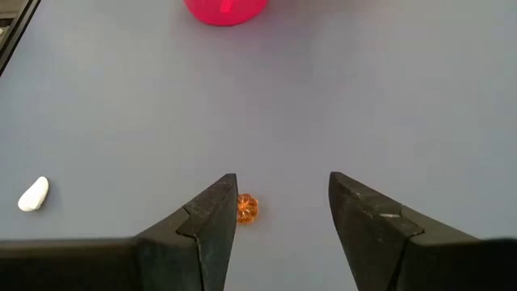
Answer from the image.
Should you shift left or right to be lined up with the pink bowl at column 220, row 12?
Left
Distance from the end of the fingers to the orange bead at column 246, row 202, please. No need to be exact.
10 centimeters
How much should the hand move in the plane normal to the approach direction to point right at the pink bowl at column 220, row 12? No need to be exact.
Left 5 centimeters / up 9 centimeters
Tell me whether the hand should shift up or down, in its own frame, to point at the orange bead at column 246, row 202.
Down
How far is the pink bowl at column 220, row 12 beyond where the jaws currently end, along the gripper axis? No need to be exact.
21 centimeters
